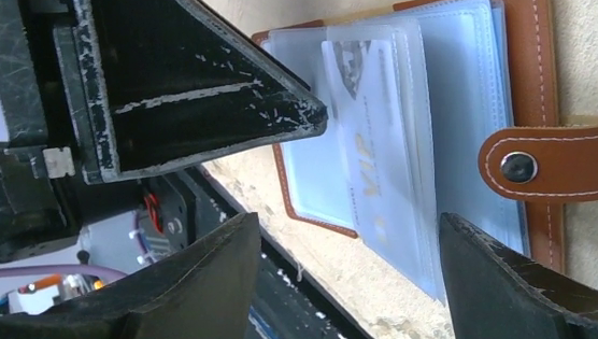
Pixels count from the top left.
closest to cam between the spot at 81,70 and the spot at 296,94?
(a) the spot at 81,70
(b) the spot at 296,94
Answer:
(a) the spot at 81,70
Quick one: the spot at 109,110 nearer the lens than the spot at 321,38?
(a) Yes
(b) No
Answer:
(a) Yes
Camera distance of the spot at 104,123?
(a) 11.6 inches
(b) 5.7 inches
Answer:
(b) 5.7 inches
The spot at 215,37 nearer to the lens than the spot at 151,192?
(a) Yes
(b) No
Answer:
(a) Yes
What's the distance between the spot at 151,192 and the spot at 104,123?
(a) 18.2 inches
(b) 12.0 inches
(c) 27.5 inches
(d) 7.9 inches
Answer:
(b) 12.0 inches
